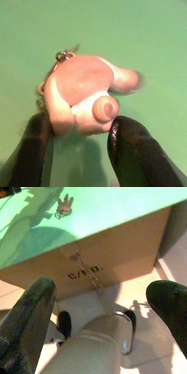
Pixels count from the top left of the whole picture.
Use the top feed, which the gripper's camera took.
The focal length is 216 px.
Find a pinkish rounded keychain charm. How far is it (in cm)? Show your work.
Position in the image: (81, 93)
Endpoints: (51, 71), (116, 117)
Apparent size = sqrt((116 - 51)^2 + (117 - 71)^2) = 80 px
Actual size: about 3.8 cm
Distance = focal length * actual size / apparent size = 216 * 3.8 / 80 = 10.3 cm
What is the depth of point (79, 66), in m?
0.101
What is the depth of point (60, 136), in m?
0.097
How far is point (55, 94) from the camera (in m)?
0.098
